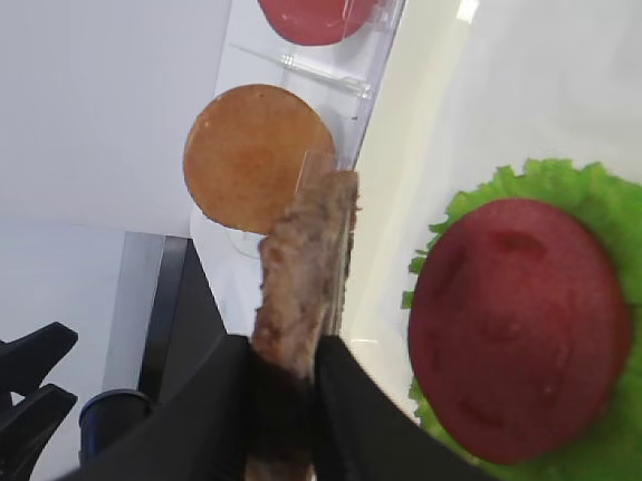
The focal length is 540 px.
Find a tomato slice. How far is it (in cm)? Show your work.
Position in the image: (521, 324)
Edges: (459, 220), (576, 436)
Size in pixels = √((576 − 459)² + (436 − 220)²) = 246 px
True size ≈ 7.8 cm
Distance from the camera = focal length × true size ÷ size in pixels = 540 × 7.8 ÷ 246 = 17.1 cm
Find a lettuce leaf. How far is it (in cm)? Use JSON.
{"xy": [591, 479], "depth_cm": 14.7}
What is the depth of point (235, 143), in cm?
33.3
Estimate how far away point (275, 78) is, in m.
0.50
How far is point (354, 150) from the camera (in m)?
0.33
